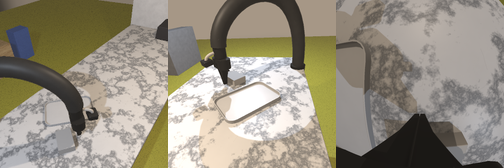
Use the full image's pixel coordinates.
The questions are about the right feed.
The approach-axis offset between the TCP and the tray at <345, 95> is 1.6 cm.
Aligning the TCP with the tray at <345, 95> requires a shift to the left.
